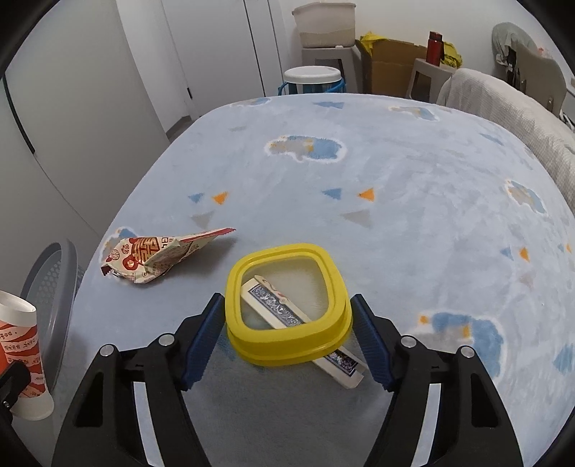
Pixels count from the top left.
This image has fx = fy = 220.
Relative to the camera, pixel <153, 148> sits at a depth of 725 millimeters.
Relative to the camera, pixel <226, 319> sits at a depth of 101 millimeters.
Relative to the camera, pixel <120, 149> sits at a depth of 556 millimeters.
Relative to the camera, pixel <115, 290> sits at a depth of 154 millimeters.
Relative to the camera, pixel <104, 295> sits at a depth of 152 millimeters.
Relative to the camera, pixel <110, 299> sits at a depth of 149 millimeters.
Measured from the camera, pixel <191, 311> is 136 millimeters away.
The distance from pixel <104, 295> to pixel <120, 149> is 681 millimeters.
